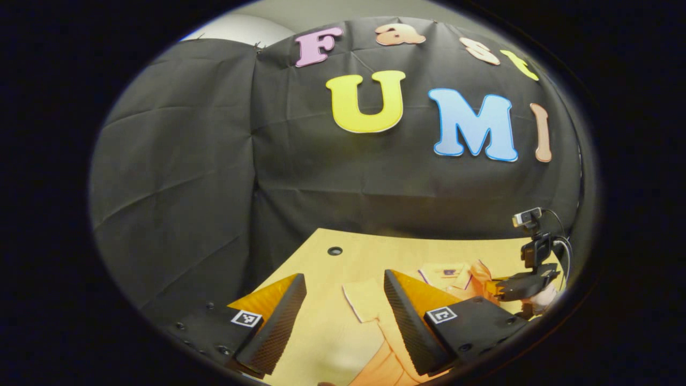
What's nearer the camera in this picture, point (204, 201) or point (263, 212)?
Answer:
Point (204, 201).
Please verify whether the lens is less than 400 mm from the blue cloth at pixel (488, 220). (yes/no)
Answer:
Not visible.
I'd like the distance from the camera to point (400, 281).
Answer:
Approximately 116 mm.
